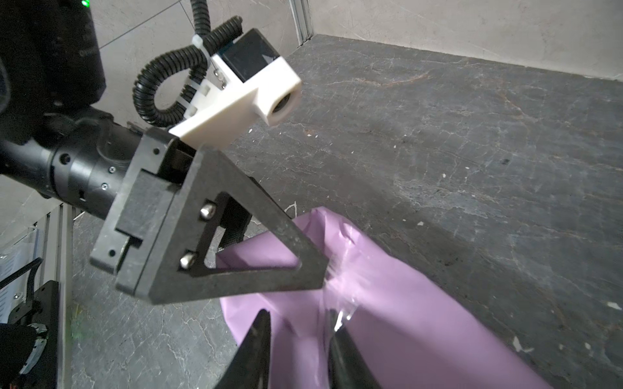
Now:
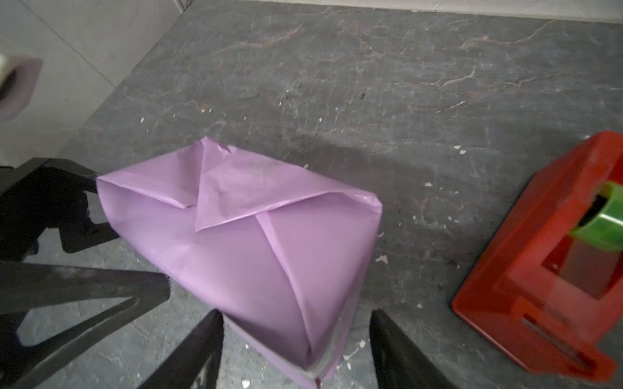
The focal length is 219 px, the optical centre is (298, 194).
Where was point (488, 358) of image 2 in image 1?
out of view
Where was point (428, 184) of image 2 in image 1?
[614, 305]
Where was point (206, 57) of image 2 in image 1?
[320, 86]
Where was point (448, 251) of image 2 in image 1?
out of view
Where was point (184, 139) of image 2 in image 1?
[286, 157]
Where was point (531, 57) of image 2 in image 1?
out of view
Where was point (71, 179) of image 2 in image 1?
moved
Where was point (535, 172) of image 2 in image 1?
out of view
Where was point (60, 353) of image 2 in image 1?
moved
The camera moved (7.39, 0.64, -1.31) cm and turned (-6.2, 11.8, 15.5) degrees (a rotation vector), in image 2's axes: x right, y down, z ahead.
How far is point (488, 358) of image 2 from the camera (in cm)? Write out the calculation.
In image 1: out of view, so can't triangulate
Depth by eye ≈ 17.0 cm
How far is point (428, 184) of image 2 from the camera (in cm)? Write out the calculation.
In image 1: (614, 305)
Lens distortion: small, but non-square pixels can throw off triangulation
Depth by eye ≈ 23.1 cm
